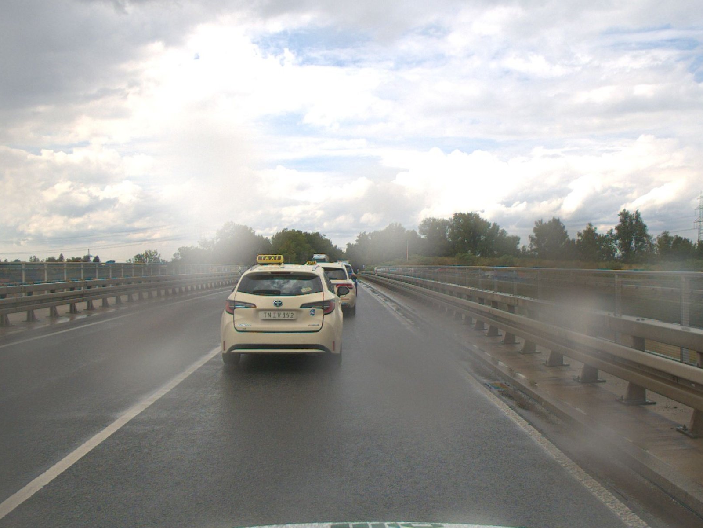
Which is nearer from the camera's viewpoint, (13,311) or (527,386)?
(527,386)

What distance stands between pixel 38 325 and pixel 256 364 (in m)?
7.97

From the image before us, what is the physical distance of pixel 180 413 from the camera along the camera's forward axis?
23.4 feet

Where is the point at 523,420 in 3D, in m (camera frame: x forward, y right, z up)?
(6.93, 1.67, -1.45)

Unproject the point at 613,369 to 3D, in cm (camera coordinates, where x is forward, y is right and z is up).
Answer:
(714, 263, -101)

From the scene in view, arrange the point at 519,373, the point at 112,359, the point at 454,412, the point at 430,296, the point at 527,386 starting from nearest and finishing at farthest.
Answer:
the point at 454,412 → the point at 527,386 → the point at 519,373 → the point at 112,359 → the point at 430,296

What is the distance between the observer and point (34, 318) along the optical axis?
16.5m

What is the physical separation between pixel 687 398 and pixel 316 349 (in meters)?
5.05

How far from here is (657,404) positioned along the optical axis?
7.06m

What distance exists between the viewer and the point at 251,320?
31.4 ft

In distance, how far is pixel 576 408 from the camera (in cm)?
710

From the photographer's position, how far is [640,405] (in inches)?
279

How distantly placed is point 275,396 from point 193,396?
96cm

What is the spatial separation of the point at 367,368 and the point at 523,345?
3.34 metres

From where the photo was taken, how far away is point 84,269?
28.9 meters

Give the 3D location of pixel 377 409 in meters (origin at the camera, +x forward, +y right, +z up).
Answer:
(7.34, 0.27, -1.44)

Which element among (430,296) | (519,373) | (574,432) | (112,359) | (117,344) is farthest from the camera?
(430,296)

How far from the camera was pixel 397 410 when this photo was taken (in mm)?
7244

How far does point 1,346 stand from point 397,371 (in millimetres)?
7153

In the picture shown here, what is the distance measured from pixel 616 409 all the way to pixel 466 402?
1.54 m

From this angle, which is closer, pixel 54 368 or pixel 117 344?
pixel 54 368

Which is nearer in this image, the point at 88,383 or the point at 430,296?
the point at 88,383

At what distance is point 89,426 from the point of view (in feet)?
21.7
